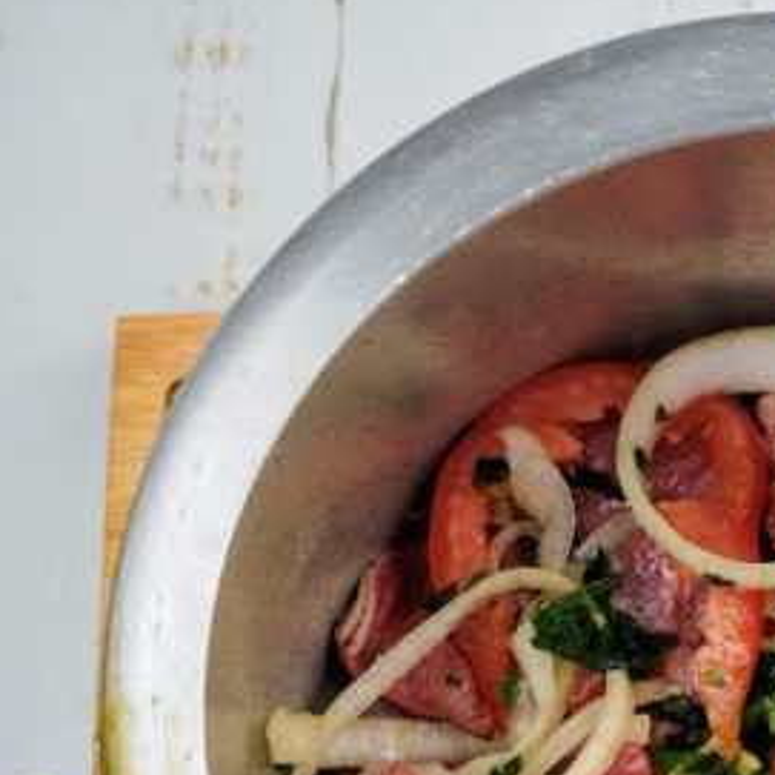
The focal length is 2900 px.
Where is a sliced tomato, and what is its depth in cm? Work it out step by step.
Pixel: (470, 501)
Edges: (458, 650), (567, 364)
Size in the image = √((567 − 458)² + (650 − 364)²) = 306 px
True size ≈ 5.8 cm
Distance from the camera = focal length × true size ÷ size in the image = 2900 × 5.8 ÷ 306 = 55.0 cm
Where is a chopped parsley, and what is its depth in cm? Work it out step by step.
Pixel: (599, 627)
Edges: (547, 601), (659, 659)
Size in the image = √((659 − 547)² + (659 − 601)²) = 126 px
True size ≈ 2.3 cm
Distance from the camera = focal length × true size ÷ size in the image = 2900 × 2.3 ÷ 126 = 52.9 cm
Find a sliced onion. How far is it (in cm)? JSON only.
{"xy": [762, 376], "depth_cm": 55.9}
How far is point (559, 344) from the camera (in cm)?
55.4
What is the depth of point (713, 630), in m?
0.536
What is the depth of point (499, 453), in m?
0.554
